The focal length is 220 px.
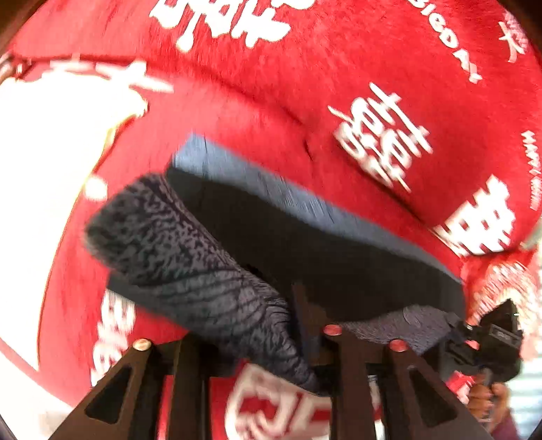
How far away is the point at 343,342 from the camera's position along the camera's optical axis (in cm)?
7.1

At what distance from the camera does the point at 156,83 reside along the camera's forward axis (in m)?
0.227

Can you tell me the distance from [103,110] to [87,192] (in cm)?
11.7

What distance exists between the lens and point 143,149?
0.638ft

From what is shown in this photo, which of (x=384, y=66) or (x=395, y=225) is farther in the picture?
(x=395, y=225)

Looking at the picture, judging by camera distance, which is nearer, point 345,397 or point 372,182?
point 345,397

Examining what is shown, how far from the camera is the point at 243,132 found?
271 mm

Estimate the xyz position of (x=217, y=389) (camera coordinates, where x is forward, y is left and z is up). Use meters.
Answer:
(0.152, 0.050, -0.158)

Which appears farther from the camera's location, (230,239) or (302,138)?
(302,138)

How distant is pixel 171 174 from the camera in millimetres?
204

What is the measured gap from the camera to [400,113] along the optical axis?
0.224m

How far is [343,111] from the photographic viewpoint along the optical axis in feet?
0.795

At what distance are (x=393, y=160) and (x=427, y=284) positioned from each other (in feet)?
0.830

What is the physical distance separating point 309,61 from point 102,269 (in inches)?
12.28

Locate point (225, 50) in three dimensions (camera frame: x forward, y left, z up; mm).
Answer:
(190, 52, 197)

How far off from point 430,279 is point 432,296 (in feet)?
0.122

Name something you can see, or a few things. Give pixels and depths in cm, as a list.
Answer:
- red blanket (339, 98): 23.4 cm
- pants (322, 246): 26.2 cm

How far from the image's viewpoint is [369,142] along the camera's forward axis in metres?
0.259
